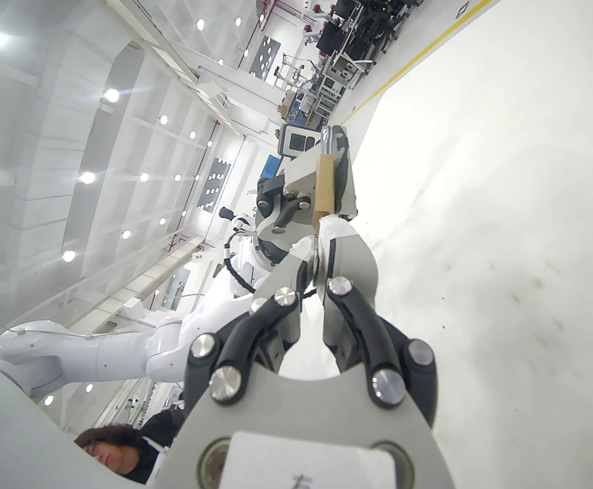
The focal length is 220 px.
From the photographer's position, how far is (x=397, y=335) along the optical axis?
88 mm

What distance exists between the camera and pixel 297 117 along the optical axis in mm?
5926

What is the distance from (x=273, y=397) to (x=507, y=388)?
0.549ft

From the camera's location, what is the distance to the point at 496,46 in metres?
0.252

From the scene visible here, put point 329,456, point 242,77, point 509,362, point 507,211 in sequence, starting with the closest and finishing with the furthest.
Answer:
point 329,456, point 509,362, point 507,211, point 242,77

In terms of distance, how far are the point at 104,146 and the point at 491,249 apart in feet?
17.026

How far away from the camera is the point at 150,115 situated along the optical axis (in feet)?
14.897

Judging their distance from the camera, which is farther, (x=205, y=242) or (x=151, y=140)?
(x=205, y=242)

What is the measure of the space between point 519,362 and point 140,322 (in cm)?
663.0

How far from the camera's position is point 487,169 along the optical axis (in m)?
0.212

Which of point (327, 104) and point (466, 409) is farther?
point (327, 104)

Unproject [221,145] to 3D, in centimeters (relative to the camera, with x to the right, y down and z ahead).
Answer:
(-216.9, -248.9, 651.7)

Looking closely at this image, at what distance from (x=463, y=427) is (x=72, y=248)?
552.2cm

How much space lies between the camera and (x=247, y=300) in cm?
35.1

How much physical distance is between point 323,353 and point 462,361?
0.801 feet

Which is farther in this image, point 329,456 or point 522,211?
point 522,211

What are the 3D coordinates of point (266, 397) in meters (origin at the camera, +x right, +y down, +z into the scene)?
(-0.009, 0.053, 0.068)

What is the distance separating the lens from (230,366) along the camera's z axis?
74mm

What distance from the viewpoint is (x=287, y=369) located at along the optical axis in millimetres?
492

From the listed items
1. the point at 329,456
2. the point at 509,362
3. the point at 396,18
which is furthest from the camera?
the point at 396,18

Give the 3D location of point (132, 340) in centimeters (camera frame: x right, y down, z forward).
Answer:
(-33.0, 22.6, 42.8)

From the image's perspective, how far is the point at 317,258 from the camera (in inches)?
5.29

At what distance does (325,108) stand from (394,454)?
6777 millimetres
